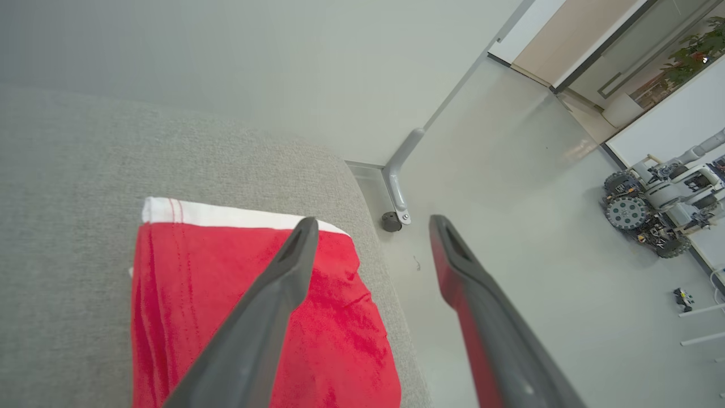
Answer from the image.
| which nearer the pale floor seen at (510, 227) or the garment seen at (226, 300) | The garment |
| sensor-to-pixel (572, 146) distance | 2.48 metres |
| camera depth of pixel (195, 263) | 0.16 metres |
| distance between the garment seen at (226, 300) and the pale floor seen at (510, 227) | 1.40 metres |
